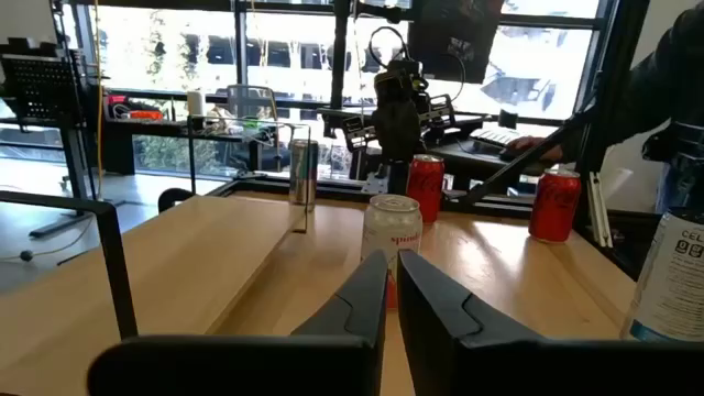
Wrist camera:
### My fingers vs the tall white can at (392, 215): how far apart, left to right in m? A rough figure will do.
right 0.03

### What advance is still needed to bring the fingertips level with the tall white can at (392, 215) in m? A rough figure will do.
0.26

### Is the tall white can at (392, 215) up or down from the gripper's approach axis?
down

